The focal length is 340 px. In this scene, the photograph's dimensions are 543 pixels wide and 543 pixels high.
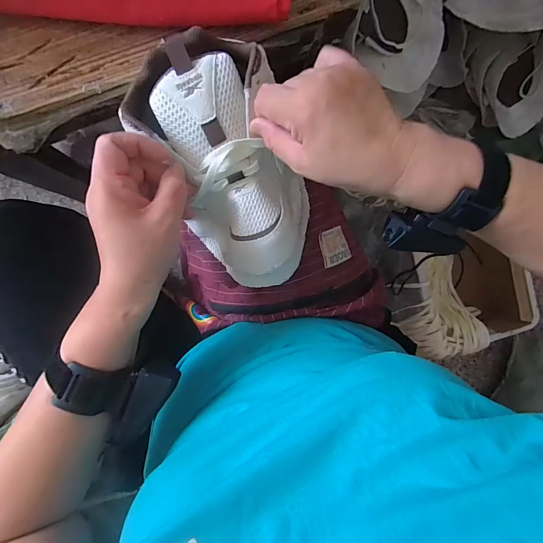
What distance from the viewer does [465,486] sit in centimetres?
18.2

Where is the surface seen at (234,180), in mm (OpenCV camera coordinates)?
(-34, -82, 311)

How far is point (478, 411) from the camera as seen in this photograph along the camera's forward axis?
0.726 ft

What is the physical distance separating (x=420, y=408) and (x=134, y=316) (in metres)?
0.213

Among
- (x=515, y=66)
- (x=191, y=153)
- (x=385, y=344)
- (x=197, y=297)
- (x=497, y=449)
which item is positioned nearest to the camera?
(x=497, y=449)

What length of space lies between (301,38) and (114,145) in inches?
9.37

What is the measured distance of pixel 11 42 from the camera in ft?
1.015

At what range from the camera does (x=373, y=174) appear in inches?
9.78

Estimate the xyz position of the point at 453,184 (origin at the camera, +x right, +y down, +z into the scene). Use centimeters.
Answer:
(13.1, -6.2, 24.7)

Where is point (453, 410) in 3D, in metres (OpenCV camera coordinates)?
(0.113, 0.087, 0.214)

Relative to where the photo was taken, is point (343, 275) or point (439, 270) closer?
point (343, 275)

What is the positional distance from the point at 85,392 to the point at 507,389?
3.033 feet

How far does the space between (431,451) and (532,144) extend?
0.818 m

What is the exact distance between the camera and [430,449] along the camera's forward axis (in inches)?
7.77

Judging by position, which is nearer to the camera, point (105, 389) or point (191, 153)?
point (105, 389)

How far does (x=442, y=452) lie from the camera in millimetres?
196

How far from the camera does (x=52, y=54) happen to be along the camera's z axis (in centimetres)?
31.4

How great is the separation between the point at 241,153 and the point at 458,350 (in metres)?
0.628

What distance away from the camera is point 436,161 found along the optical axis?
0.245 meters

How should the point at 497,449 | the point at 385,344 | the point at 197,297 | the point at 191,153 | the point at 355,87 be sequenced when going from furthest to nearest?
the point at 197,297 → the point at 385,344 → the point at 191,153 → the point at 355,87 → the point at 497,449

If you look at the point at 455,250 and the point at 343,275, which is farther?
the point at 343,275

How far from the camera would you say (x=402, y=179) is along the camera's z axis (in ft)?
0.813

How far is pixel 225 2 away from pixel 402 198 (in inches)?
9.42
